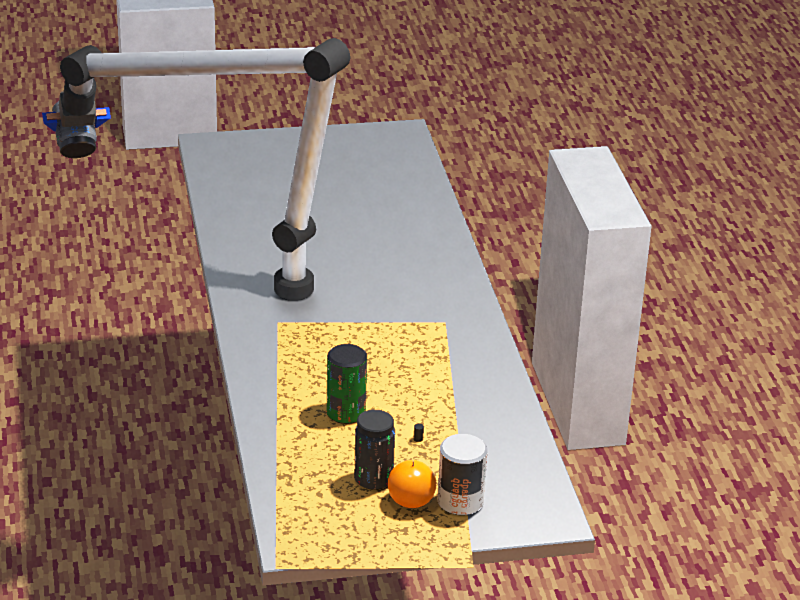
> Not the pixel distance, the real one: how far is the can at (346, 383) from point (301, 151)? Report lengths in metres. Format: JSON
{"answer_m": 0.44}
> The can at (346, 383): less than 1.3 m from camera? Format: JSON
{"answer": false}
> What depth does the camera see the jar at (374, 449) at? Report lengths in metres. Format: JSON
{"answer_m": 3.16}
